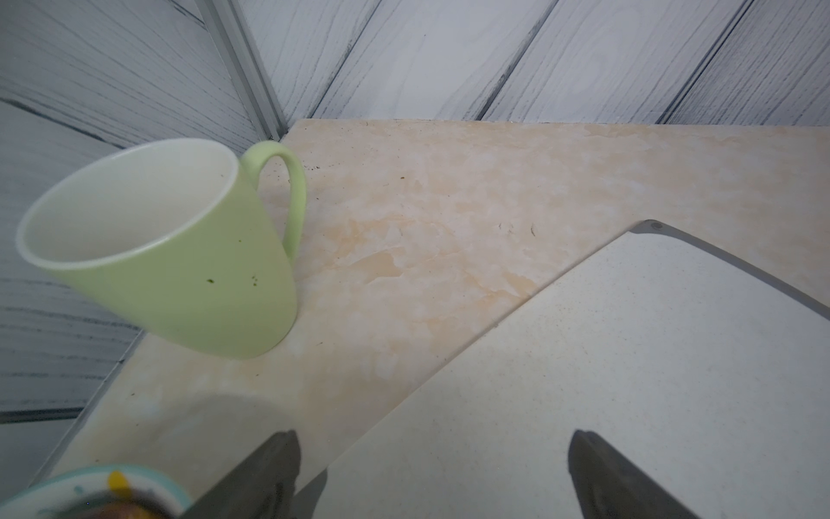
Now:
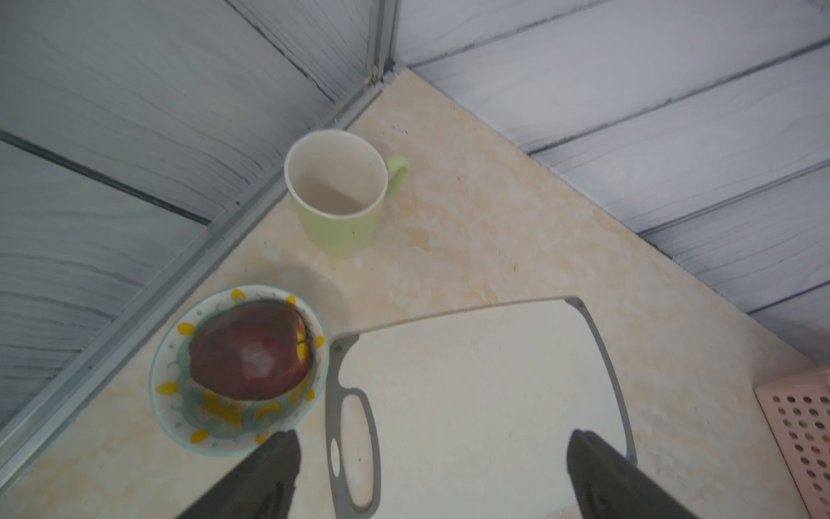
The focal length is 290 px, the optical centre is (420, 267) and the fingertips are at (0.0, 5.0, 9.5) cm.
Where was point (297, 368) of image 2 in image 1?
out of view
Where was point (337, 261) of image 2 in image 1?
[259, 361]
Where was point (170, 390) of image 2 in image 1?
out of view
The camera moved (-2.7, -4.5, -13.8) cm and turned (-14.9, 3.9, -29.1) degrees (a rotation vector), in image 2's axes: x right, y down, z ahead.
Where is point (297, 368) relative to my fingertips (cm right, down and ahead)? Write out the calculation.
Match in image 1: out of view, so can't triangulate
Estimated depth ≈ 22.0 cm
Right of the camera ≈ -9.3 cm
Down from the camera ≈ 7.2 cm
From the fingertips = (right, down, depth) − fingertips = (-9.3, 7.2, 22.0) − (0.0, 5.0, 9.5) = (-9.3, 2.2, 12.5) cm
Between the fingers? no
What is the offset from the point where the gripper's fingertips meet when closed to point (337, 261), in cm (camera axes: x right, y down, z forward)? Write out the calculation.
Match in image 1: (259, 361)
Lens distortion: small
Without the rotation = (259, 361) rotated by (14.9, -3.9, 29.1) degrees = (227, 192)
Disparity in x = 227 − 337 = -110 px
Pixels from centre = 227 − 420 = -193 px
Depth = (focal length × move right − pixels from centre × move ahead) / disparity = (290 × (-2.7) − (-193) × (-13.8)) / (-110) = (-783 − 2663.4) / (-110) = -3446.4 / (-110) = 31.3 cm
Right of the camera = (x − centre x) × depth / focal length = (337 − 420) × 31.3 / 290 = -9.0 cm
Down from the camera = (y − centre y) × depth / focal length = (261 − 267) × 31.3 / 290 = -0.6 cm
From the fingertips = (right, down, depth) − fingertips = (-9.0, -0.6, 31.3) − (0.0, 5.0, 9.5) = (-9.0, -5.6, 21.8) cm
Between the fingers? no
